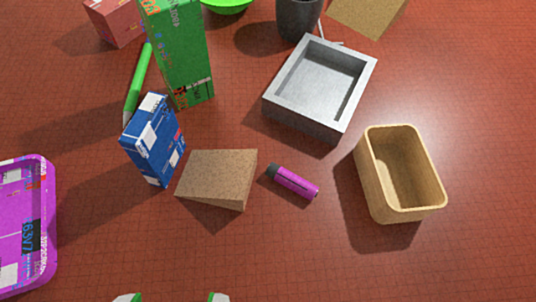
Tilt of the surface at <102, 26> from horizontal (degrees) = 90
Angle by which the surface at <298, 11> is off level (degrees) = 89
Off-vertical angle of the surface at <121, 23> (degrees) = 0
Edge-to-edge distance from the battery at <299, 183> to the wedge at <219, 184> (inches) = 0.4
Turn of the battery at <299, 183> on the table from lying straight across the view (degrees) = 31
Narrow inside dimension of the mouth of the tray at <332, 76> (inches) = 2.8
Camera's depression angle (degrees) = 60
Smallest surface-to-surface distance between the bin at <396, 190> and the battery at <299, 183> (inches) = 1.8
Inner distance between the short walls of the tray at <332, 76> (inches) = 3.7
